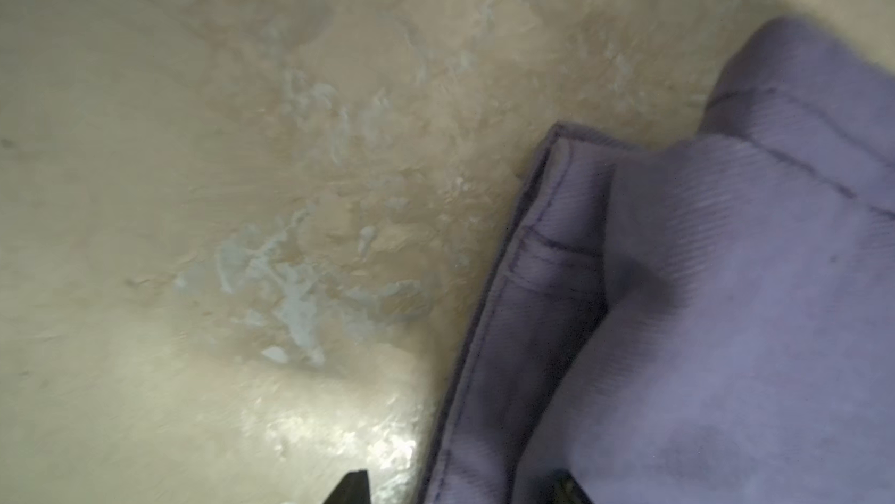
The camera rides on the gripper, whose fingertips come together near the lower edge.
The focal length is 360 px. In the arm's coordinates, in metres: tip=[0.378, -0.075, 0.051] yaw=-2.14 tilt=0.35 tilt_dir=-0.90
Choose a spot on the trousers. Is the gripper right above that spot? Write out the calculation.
Trousers: at (741, 313)
Where the gripper would land: (458, 457)
Offset right in the picture ≈ 0.067 m
Offset up in the picture ≈ 0.046 m
Picture right, in the arm's axes = (cos(yaw), sin(yaw)) = (cos(-2.14), sin(-2.14)) = (-0.539, -0.842)
Picture up, in the arm's axes = (-sin(yaw), cos(yaw)) = (0.842, -0.539)
Move = offset right · picture right + offset up · picture up = 0.067 · (-0.539, -0.842) + 0.046 · (0.842, -0.539) = (0.003, -0.081) m
Goal = tip + move = (0.378, -0.075) + (0.003, -0.081) = (0.381, -0.156) m
Length of the move = √(0.003² + (-0.081)²) = 0.081 m
Lined up (within 0.02 m)? 0.081 ≥ 0.02, so no
